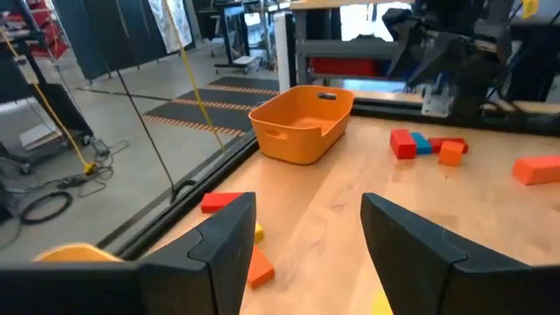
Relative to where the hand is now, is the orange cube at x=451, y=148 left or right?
right
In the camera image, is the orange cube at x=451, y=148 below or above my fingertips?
above
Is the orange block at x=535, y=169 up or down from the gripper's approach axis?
down
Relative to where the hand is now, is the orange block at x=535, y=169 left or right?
right
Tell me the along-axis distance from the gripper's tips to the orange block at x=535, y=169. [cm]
27.1 cm
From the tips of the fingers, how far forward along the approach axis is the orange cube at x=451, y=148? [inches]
13.4 in
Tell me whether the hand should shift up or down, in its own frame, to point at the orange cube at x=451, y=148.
down
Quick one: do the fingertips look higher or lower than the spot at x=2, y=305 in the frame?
higher
